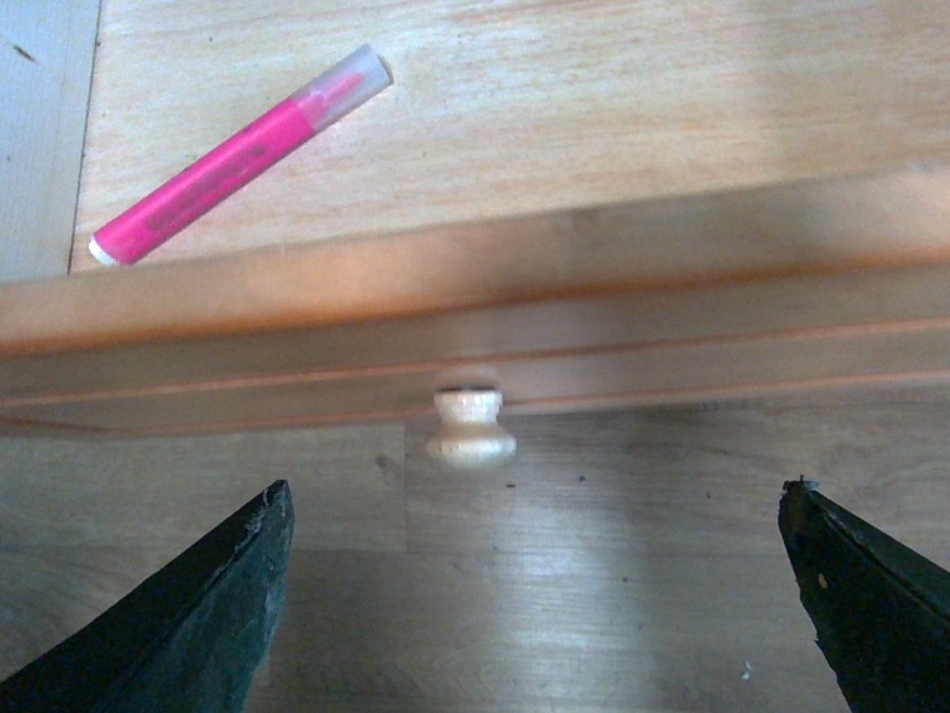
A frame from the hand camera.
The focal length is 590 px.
> From the wrist camera, does the pink marker at (x=223, y=156) show up left or right of the gripper? Tell me briefly.
Left, as far as I can tell.
> Tell me whether the hand should shift up or down, as the wrist camera sees it, to point at the pink marker at (x=223, y=156). Answer in a sentence.
Go up to aim at the pink marker at (x=223, y=156).
> Would moving the gripper 0.086 m in its pointing direction leave it still before the pink marker at (x=223, y=156)? Return a boolean.
true
